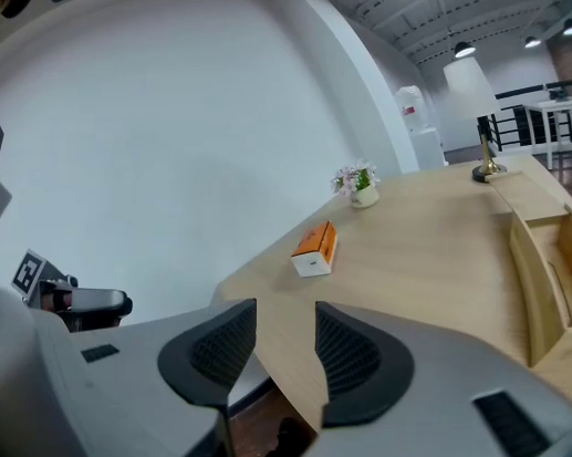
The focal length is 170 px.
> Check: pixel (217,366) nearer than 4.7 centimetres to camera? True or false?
false
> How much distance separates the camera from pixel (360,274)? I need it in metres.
Its depth is about 0.36 metres.
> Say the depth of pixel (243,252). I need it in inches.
Close to 28 inches.
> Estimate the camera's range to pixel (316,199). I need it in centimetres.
93 centimetres, roughly.
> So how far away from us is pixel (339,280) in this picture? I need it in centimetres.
That's 38 centimetres.
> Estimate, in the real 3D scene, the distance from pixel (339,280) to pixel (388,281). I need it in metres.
Estimated: 0.11 metres.
